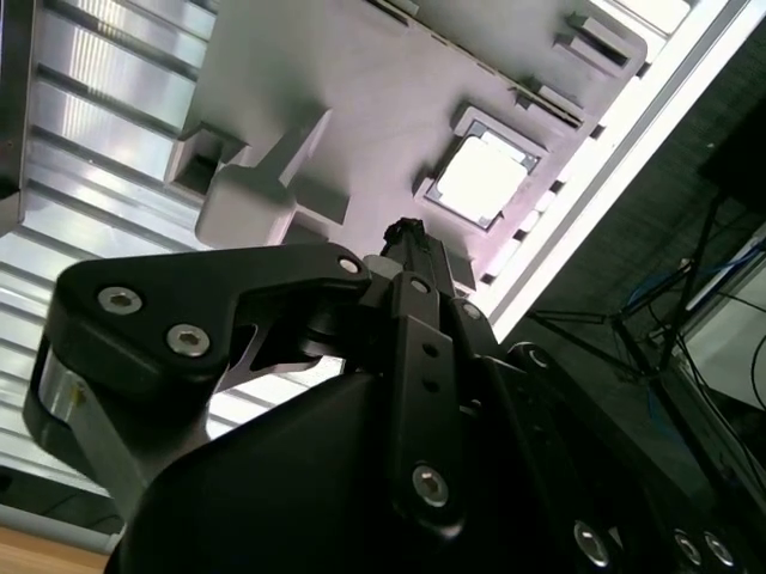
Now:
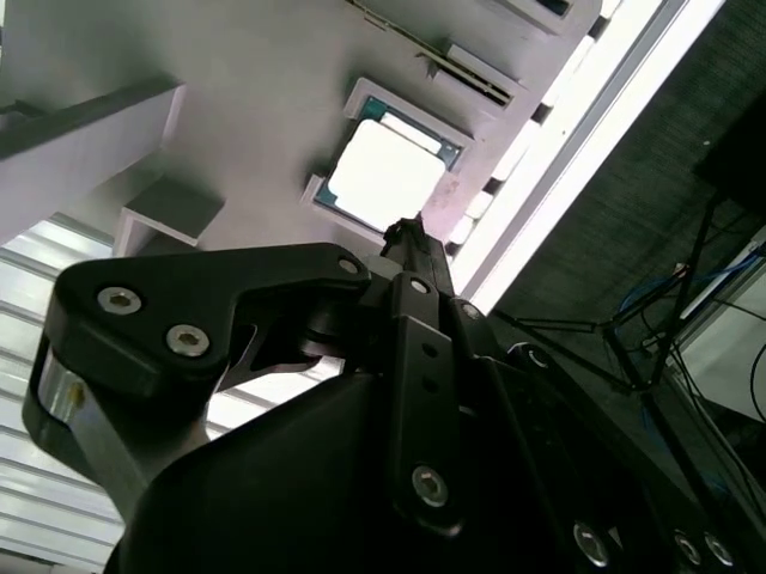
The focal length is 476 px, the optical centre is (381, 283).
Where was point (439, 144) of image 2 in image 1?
[524, 155]
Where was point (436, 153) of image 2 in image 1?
[520, 162]
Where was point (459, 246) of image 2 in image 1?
[525, 234]
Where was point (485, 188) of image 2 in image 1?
[551, 188]
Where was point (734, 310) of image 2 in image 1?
[736, 302]
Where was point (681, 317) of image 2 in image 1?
[687, 309]
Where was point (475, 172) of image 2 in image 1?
[545, 176]
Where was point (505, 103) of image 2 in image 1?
[577, 125]
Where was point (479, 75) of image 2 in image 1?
[557, 105]
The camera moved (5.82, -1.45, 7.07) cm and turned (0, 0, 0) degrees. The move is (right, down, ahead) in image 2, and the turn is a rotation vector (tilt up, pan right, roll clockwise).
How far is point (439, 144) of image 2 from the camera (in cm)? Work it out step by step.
Same point in image 1: (524, 155)
Lens distortion: small
With the camera's turn undone = (524, 155) rotated by (0, 0, 0) degrees = (524, 155)
Shift in x = 524 − 439 = 85 px
Pixels from centre = 524 − 381 = 143 px
Depth = (focal length × move right − pixels from centre × move ahead) ÷ shift = (476 × 5.82 − 143 × 7.07) ÷ 85 = (2770.32 − 1011.01) ÷ 85 = 1759.31 ÷ 85 = 20.7 cm
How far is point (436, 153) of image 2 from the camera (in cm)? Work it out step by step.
Same point in image 1: (520, 162)
Lens distortion: small
With the camera's turn undone = (520, 162) rotated by (0, 0, 0) degrees = (520, 162)
Shift in x = 520 − 436 = 84 px
Pixels from centre = 520 − 381 = 139 px
Depth = (focal length × move right − pixels from centre × move ahead) ÷ shift = (476 × 5.82 − 139 × 7.07) ÷ 84 = (2770.32 − 982.73) ÷ 84 = 1787.59 ÷ 84 = 21.3 cm
